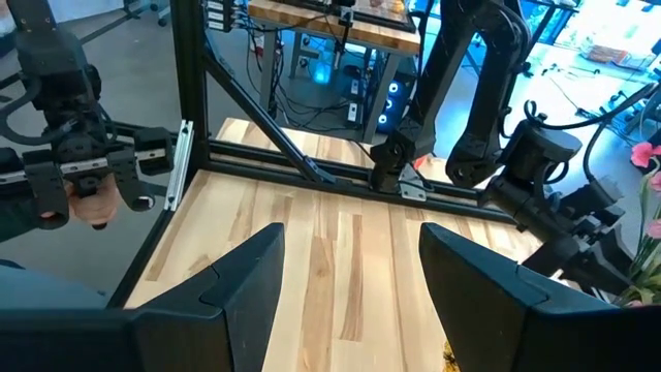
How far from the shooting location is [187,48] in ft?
1.60

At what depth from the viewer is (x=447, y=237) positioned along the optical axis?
0.09m

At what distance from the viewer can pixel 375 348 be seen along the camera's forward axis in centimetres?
45.3

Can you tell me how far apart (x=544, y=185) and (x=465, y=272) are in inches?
16.89

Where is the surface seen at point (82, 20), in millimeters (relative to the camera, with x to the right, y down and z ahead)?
(-2180, -1437, 2925)

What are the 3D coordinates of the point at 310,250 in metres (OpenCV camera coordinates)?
(-0.031, 0.111, 0.553)

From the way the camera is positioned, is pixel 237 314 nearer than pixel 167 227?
Yes

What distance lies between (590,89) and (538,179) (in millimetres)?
4386

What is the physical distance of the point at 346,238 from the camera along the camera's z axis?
58.8 centimetres

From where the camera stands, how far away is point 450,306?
87mm

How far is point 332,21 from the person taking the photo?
1.41 meters

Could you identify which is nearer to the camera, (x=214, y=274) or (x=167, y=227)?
(x=214, y=274)

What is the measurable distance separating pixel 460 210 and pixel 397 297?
0.844 feet

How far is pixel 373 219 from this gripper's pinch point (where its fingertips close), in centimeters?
53.0

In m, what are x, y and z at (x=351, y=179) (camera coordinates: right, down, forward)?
(0.046, -0.008, 0.693)

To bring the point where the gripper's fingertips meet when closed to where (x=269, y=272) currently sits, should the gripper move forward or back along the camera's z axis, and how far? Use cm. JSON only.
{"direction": "back", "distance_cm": 2.7}

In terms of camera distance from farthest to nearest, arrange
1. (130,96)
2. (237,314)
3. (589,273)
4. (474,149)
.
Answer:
(130,96)
(474,149)
(589,273)
(237,314)

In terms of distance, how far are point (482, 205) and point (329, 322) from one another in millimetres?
288

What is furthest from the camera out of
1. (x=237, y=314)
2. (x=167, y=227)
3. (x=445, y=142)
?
(x=445, y=142)

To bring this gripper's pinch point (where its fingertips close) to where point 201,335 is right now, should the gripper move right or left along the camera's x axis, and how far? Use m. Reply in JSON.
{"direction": "left", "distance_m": 0.029}

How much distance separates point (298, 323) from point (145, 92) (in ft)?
7.71

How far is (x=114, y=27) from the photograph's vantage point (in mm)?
2935

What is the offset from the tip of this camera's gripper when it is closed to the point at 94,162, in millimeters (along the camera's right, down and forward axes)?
(-251, -39, 231)

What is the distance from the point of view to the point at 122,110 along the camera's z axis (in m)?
2.10

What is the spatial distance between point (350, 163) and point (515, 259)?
37.2cm

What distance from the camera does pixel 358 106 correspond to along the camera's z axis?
2.14m

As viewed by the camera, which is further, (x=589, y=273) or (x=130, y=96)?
(x=130, y=96)
